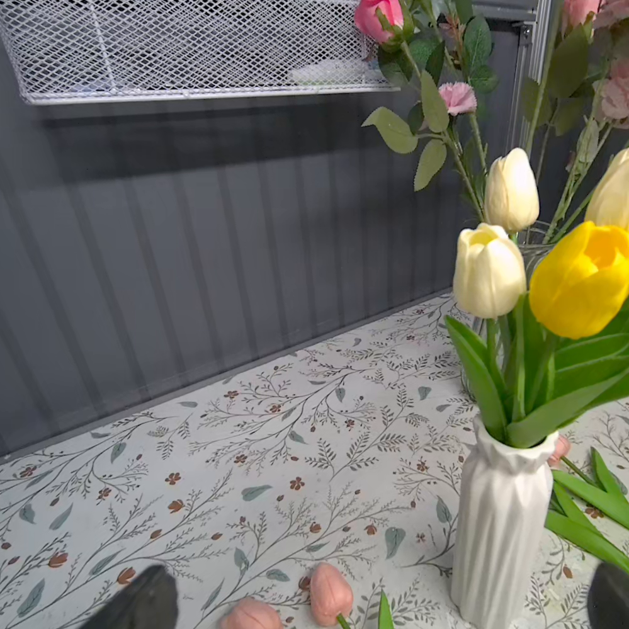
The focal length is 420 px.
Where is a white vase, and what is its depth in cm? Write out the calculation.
Pixel: (505, 475)
Opposite edges: (458, 521), (541, 535)
Span in the image = √((541 - 458)² + (535 - 521)²) = 84 px
Physical span ≈ 5.5 cm
Depth = focal length × physical span / span in the image = 420 × 5.5 / 84 = 27.5 cm
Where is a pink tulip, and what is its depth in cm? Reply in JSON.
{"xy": [249, 626], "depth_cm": 31.8}
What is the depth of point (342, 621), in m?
0.34
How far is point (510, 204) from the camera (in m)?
0.25
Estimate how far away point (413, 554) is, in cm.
39.7
